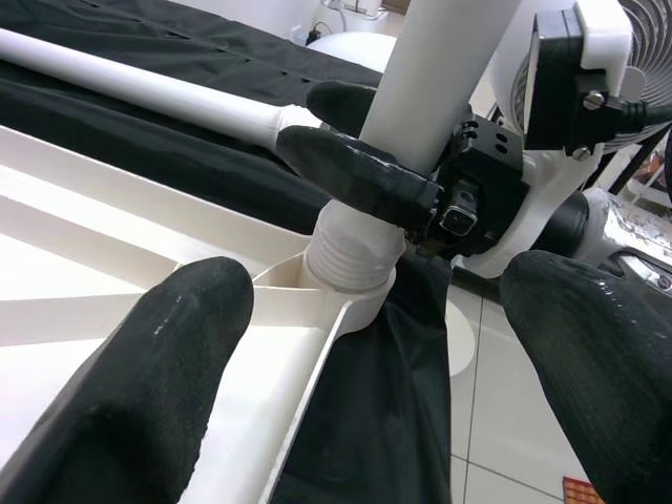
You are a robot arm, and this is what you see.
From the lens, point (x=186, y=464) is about 6.7 cm away.
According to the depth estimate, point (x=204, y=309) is 7.5 cm from the camera.
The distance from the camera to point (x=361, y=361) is 27.0 cm.
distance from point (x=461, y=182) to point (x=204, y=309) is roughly 13.4 cm
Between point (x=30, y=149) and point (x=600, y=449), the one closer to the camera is point (x=600, y=449).
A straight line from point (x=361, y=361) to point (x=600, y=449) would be 20.8 cm long.
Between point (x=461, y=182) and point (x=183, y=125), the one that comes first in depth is point (x=461, y=182).
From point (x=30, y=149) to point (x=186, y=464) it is 30.6 cm.
